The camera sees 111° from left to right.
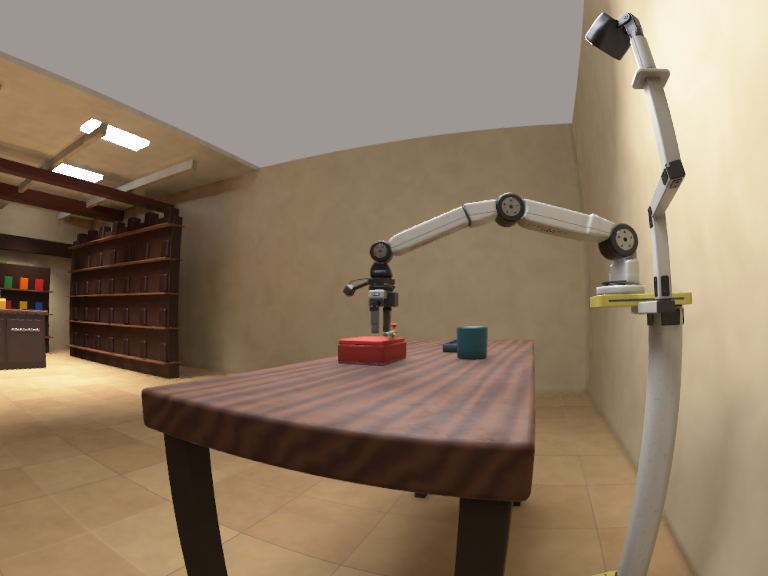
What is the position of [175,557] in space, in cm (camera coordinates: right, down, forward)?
(-82.1, 106.1, 116.4)

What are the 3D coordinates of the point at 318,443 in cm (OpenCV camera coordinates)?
(-7.6, 18.0, 43.4)

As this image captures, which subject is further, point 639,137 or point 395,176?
point 395,176

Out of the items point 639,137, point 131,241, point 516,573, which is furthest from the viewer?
point 131,241

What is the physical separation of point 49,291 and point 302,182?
20.798 feet

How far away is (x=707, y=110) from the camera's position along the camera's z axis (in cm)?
95.0

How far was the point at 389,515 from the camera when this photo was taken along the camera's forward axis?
170.2cm

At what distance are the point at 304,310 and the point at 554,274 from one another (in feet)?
11.334

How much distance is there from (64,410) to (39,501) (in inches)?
82.59

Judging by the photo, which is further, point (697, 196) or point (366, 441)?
point (697, 196)

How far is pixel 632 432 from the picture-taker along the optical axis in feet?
6.928

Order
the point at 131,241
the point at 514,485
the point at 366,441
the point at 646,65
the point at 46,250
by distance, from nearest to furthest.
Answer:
the point at 514,485
the point at 366,441
the point at 646,65
the point at 131,241
the point at 46,250

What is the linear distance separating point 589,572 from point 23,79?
18.960ft

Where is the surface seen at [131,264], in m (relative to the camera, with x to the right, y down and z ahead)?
(-4.194, -0.390, 5.689)

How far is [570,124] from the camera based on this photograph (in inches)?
175.48

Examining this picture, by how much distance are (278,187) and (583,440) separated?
5418mm

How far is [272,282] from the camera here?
19.462 ft

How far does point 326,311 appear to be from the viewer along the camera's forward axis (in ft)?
18.217

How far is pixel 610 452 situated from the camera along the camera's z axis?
2266 mm

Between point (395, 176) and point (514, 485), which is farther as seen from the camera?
point (395, 176)

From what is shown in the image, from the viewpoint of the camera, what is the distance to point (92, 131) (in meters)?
3.918

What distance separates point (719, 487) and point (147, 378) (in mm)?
6263

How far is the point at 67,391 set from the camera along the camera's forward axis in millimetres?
3586
